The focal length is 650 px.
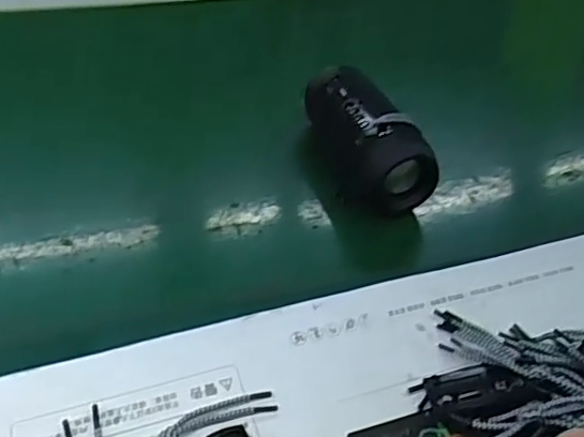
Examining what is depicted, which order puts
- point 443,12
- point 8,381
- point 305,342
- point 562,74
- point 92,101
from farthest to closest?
point 562,74
point 443,12
point 92,101
point 305,342
point 8,381

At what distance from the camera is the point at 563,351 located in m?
0.396

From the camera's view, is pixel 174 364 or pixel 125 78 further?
pixel 125 78

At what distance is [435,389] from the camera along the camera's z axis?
1.299 feet

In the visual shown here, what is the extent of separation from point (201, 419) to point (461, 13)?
790mm

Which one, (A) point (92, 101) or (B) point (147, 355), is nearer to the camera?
(B) point (147, 355)

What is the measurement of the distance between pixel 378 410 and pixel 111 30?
2.083ft

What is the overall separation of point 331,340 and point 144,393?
0.402 feet

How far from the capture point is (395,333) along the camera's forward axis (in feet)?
1.436

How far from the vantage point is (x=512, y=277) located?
48.1 cm

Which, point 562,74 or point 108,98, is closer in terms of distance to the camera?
point 108,98

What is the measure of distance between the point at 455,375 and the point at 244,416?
12.9 cm

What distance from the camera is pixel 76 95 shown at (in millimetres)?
838

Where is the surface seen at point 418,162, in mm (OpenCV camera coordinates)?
(103, -46, 530)

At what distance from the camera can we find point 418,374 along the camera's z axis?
1.355 ft

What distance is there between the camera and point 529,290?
468 millimetres

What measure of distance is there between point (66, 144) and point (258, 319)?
1.683ft

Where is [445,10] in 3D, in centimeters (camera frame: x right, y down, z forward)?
(22.8, -31.0, 96.3)

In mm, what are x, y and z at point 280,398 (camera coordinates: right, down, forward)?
(-7, 109, 396)

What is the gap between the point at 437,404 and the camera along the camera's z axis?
1.287 ft

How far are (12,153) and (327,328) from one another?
0.583 meters

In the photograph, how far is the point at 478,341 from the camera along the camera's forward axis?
1.386ft

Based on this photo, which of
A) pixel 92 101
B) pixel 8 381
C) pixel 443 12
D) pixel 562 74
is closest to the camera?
pixel 8 381
